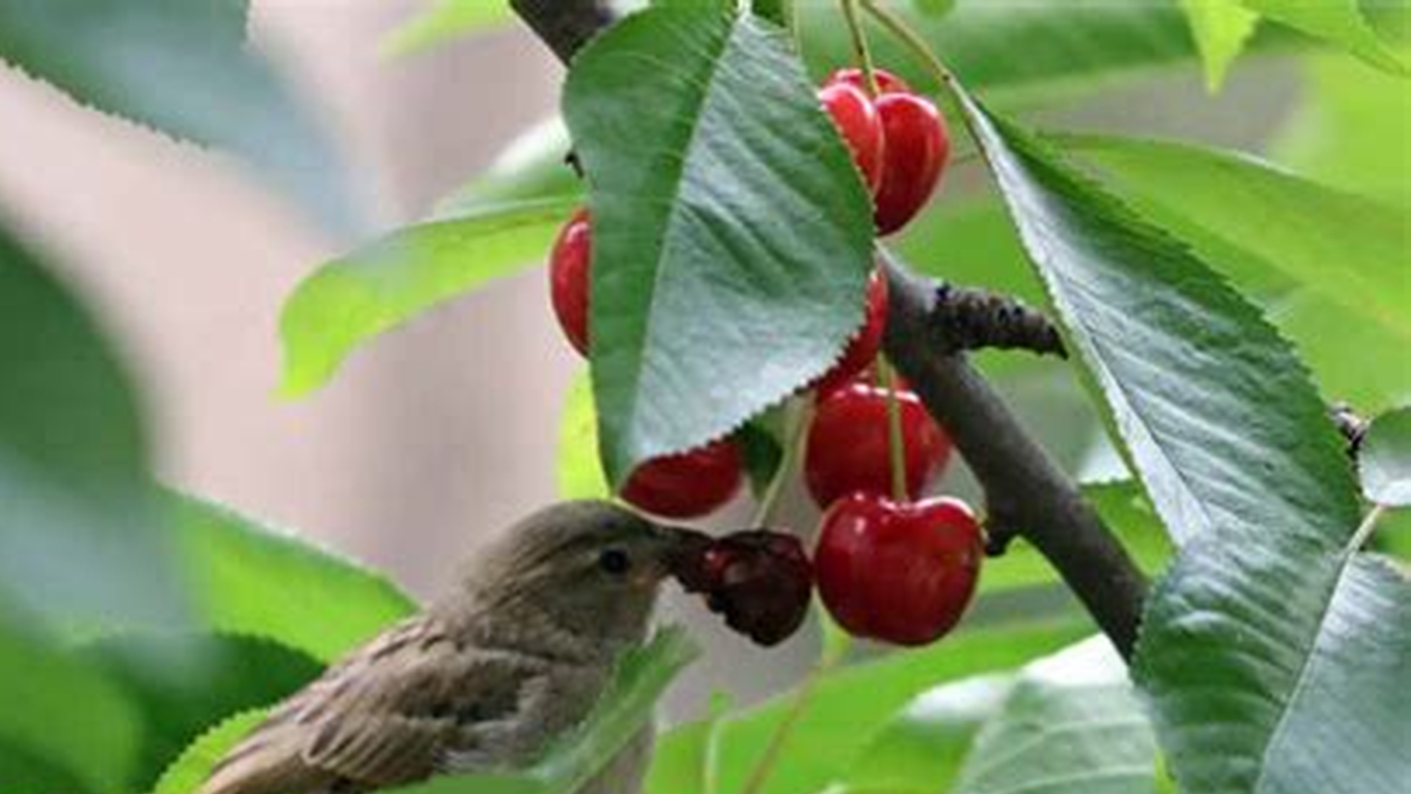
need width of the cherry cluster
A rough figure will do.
52 mm
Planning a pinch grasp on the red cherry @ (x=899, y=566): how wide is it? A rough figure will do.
21 mm
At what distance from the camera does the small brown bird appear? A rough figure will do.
717 mm
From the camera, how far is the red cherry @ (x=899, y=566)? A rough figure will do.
609 mm
